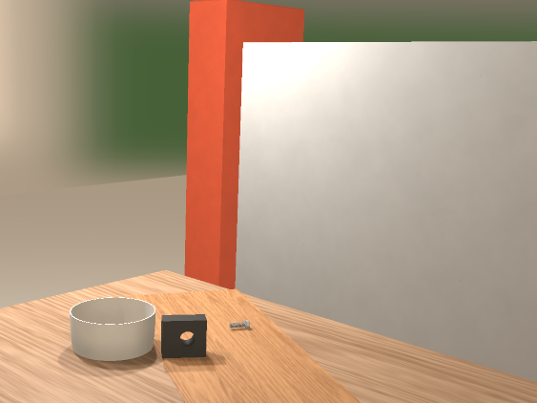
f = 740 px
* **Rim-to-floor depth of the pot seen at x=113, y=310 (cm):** 4.6
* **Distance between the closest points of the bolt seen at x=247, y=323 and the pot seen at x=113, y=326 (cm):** 12.9
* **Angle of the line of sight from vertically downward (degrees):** 80
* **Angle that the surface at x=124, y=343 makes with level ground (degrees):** 87
